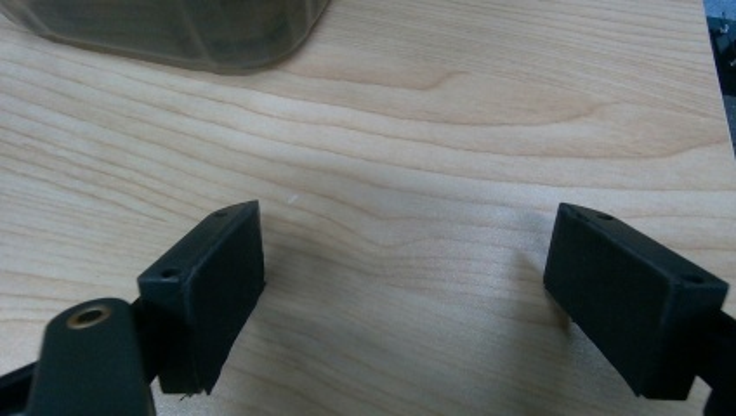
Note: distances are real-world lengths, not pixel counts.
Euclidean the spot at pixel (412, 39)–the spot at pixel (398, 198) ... 3 inches.
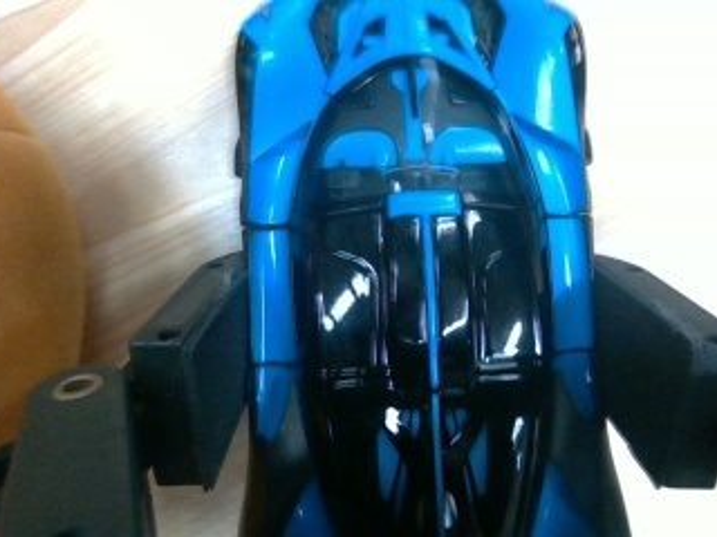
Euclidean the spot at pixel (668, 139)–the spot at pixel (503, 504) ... 4 inches.
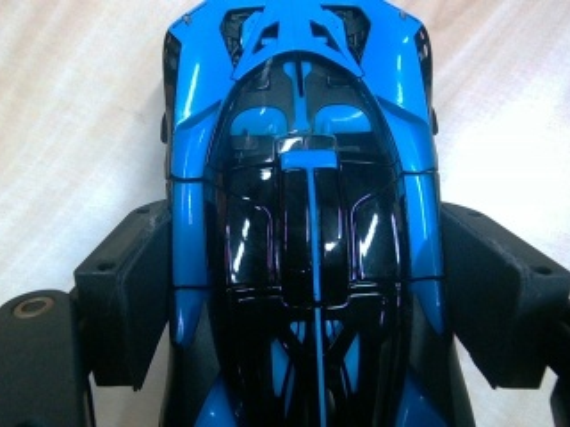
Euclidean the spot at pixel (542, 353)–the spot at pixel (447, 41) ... 4 inches.
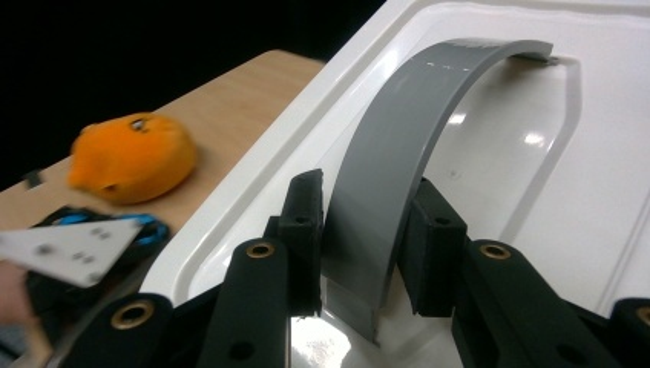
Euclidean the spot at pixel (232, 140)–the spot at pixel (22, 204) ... 12 inches.
